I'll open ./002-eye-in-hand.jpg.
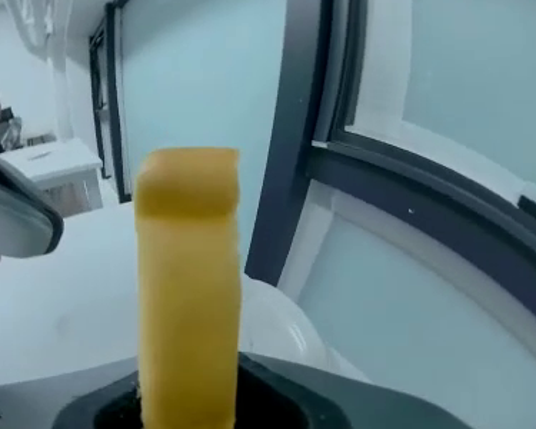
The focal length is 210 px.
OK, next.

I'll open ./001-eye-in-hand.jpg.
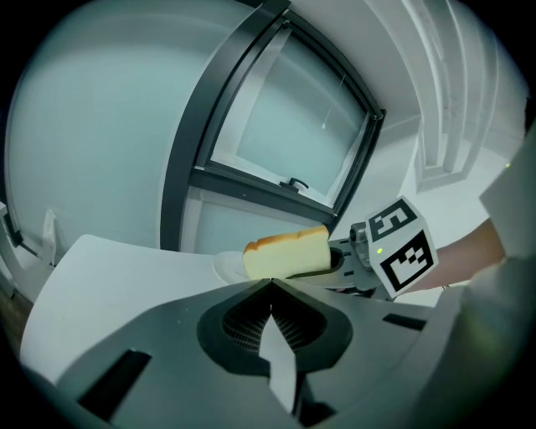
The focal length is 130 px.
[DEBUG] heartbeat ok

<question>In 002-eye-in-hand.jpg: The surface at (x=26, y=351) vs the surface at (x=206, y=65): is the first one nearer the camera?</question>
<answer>yes</answer>
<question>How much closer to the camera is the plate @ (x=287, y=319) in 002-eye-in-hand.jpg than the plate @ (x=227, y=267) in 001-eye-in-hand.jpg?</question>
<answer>45 millimeters</answer>
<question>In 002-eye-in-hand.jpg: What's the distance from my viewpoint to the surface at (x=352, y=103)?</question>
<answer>416 millimeters</answer>
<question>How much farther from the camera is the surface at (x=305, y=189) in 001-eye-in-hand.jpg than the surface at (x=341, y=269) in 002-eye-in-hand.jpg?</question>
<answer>152 millimeters</answer>
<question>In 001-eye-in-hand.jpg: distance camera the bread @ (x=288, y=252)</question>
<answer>162 millimeters</answer>
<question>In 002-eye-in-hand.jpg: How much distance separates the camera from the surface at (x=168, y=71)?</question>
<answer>833 millimeters</answer>
